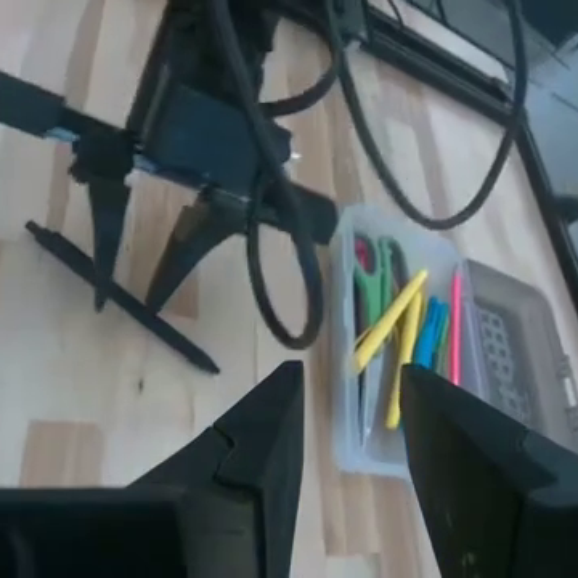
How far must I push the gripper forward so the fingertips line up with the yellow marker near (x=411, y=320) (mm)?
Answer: 297 millimeters
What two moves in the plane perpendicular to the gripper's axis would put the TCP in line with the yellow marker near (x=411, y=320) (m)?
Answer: 0.075 meters right, then 0.116 meters down
